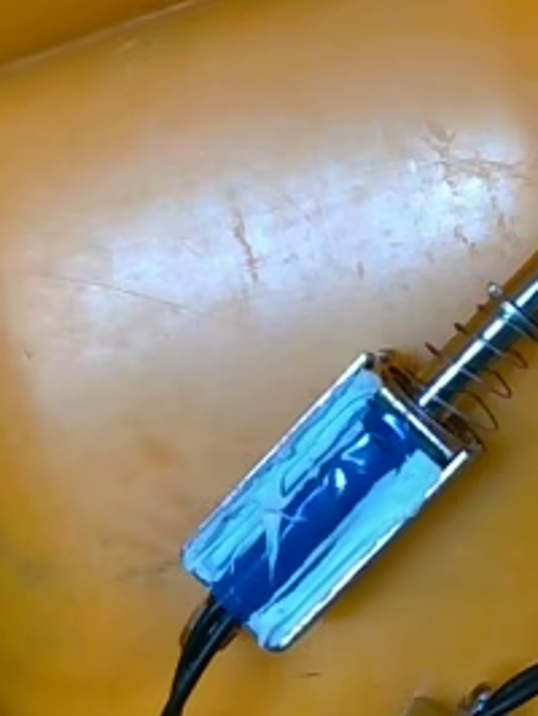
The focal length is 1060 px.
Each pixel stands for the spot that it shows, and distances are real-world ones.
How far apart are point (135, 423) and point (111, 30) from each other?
0.046 metres

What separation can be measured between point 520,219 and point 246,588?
0.161 ft

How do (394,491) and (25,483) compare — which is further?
(25,483)

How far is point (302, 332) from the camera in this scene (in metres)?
0.122

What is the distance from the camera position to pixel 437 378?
0.109 m

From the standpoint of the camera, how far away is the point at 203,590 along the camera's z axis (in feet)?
0.418

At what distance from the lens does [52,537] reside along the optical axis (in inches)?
5.25

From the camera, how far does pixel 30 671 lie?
13.5 centimetres

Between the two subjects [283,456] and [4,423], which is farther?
[4,423]

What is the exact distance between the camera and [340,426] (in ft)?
0.353

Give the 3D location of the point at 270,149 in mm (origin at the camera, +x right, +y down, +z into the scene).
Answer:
(0, -23, 122)

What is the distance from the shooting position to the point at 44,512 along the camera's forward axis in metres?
0.134

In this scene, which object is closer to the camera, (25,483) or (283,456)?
(283,456)

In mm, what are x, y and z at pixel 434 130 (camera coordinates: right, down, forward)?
(18, -25, 116)

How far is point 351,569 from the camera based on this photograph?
10.7 cm

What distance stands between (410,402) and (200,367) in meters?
0.030

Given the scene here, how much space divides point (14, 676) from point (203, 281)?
56 millimetres

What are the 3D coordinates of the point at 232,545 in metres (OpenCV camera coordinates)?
(-0.004, 0.020, 0.112)

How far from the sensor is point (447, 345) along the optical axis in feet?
0.358

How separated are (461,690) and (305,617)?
0.075ft
